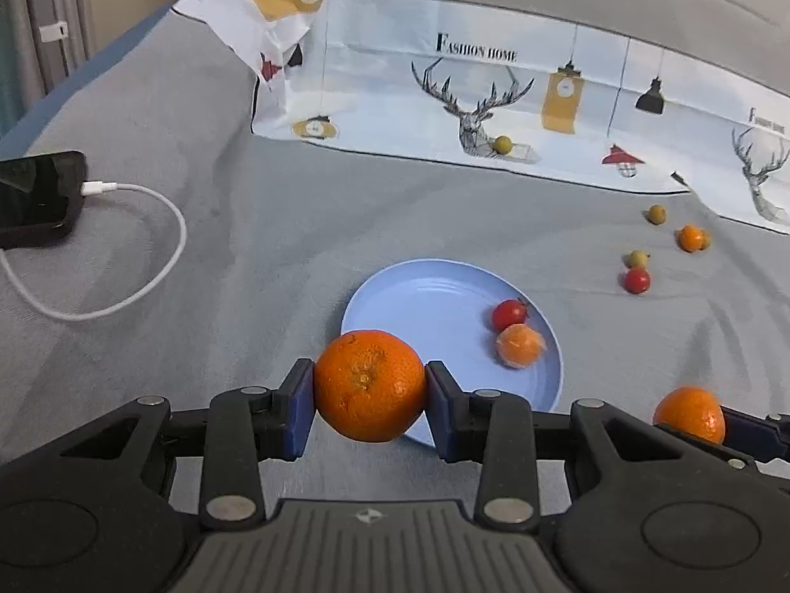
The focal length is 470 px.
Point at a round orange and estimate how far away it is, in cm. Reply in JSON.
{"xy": [368, 385], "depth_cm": 12.7}
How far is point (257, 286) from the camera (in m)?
0.426
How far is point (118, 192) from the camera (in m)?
0.276
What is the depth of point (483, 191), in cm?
58.0
